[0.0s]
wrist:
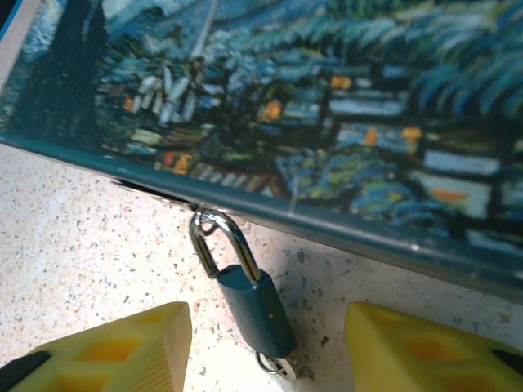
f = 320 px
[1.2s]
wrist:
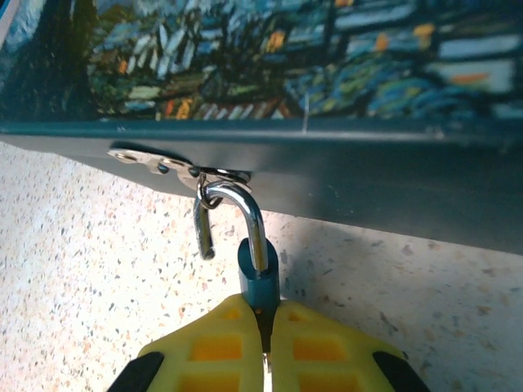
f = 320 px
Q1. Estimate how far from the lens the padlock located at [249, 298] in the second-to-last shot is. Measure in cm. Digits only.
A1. 8.8

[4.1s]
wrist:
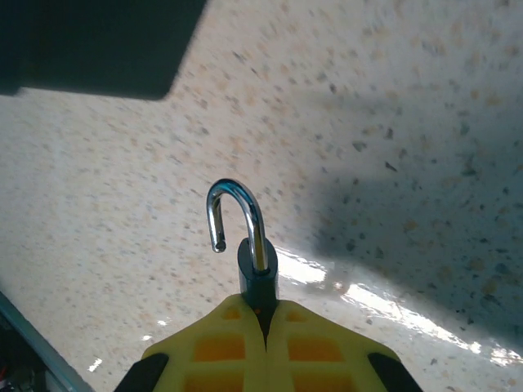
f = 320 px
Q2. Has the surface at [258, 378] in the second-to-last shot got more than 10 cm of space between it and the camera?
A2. no

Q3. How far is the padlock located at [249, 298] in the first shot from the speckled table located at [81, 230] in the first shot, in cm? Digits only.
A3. 15.4

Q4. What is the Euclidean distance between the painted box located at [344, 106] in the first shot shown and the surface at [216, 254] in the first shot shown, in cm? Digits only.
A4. 10.9

